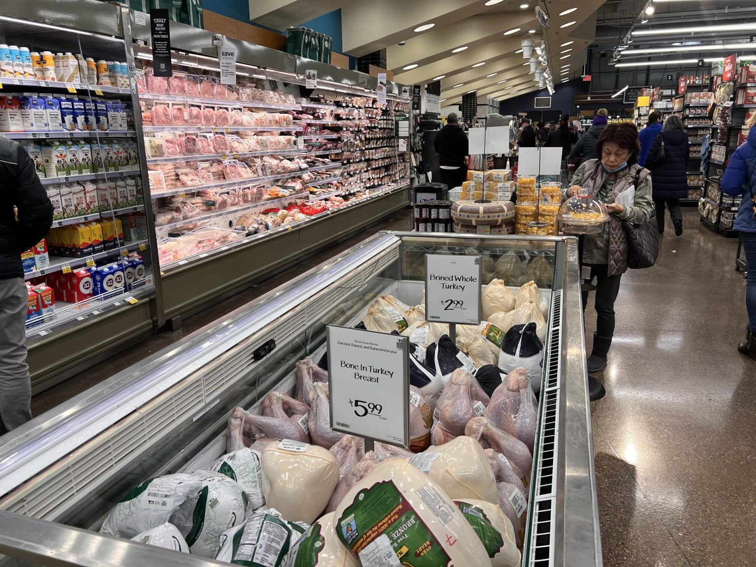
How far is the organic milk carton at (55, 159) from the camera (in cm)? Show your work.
Opposite edges: (55, 141), (55, 176)
Real size ≈ 24.3 cm
Apparent size = 176 - 141 = 35 px
Focal length ≈ 550 px
Depth = focal length * real size / apparent size = 550 * 24.3 / 35 = 381.9 cm
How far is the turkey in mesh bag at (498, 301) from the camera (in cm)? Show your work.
Opposite edges: (494, 278), (494, 313)
Real size ≈ 16.9 cm
Apparent size = 313 - 278 = 35 px
Depth = focal length * real size / apparent size = 550 * 16.9 / 35 = 265.6 cm
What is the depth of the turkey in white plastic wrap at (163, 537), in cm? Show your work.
Opposite edges: (130, 539), (189, 552)
Real size ≈ 11.1 cm
Apparent size = sqrt((189 - 130)^2 + (552 - 539)^2) = 60 px
Depth = focal length * real size / apparent size = 550 * 11.1 / 60 = 101.8 cm
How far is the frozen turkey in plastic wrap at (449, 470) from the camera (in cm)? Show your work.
Opposite edges: (432, 446), (498, 504)
Real size ≈ 19.5 cm
Apparent size = sqrt((498 - 432)^2 + (504 - 446)^2) = 88 px
Depth = focal length * real size / apparent size = 550 * 19.5 / 88 = 121.9 cm
